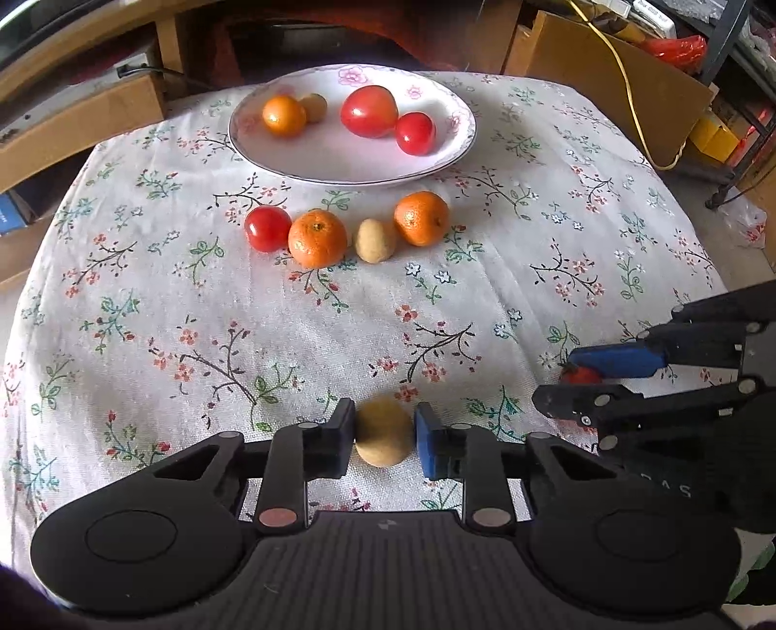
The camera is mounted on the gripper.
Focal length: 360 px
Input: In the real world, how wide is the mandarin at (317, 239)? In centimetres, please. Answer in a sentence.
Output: The real width of the mandarin at (317, 239) is roughly 3.3 cm.
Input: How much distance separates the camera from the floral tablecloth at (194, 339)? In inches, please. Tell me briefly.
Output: The floral tablecloth at (194, 339) sits 6.9 in from the camera.
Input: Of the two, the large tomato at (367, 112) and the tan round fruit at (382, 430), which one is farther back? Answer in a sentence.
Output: Ranking the large tomato at (367, 112) and the tan round fruit at (382, 430) by depth, the farther comes out as the large tomato.
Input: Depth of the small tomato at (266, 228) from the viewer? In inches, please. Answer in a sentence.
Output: The camera sees the small tomato at (266, 228) at a depth of 7.4 in.
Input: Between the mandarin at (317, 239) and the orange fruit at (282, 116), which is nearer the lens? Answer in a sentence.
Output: Between the mandarin at (317, 239) and the orange fruit at (282, 116), the nearer to the camera turns out to be the mandarin.
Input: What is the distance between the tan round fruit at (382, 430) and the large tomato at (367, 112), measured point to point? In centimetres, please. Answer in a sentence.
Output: The 3D distance between the tan round fruit at (382, 430) and the large tomato at (367, 112) comes to 21.4 cm.
